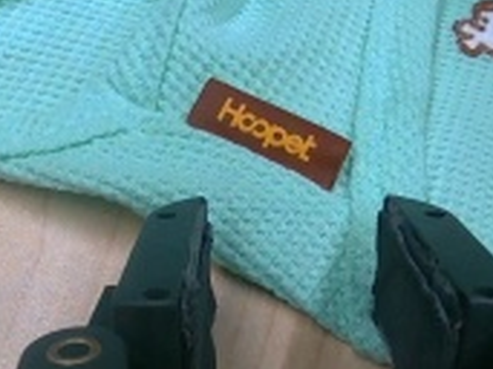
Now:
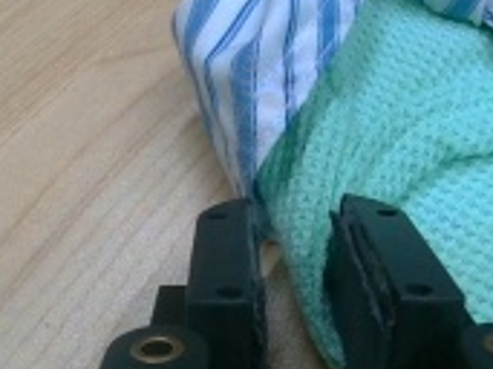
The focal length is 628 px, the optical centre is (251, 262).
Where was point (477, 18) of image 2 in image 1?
out of view
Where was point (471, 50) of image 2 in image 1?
out of view
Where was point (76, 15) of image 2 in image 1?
out of view
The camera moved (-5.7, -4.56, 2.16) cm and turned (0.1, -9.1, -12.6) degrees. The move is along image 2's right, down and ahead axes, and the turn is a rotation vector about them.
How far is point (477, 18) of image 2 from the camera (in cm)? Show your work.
Same point in image 1: out of view, so can't triangulate
Estimated depth: about 11.8 cm
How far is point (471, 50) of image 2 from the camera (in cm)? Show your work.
Same point in image 1: out of view, so can't triangulate
Estimated depth: about 11.9 cm
